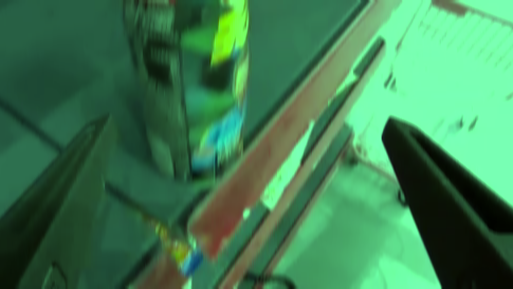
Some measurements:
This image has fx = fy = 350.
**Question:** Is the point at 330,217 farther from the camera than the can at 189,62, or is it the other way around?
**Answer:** The point at 330,217

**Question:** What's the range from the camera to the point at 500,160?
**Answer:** Roughly 153.0 cm

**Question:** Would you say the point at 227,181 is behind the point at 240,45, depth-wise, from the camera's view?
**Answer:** Yes

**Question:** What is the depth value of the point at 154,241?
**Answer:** Roughly 21.4 cm

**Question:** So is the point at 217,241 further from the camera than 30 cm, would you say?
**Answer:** No

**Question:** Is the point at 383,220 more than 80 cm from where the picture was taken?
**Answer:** Yes

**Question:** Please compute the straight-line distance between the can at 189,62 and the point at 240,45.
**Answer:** Roughly 2.5 cm

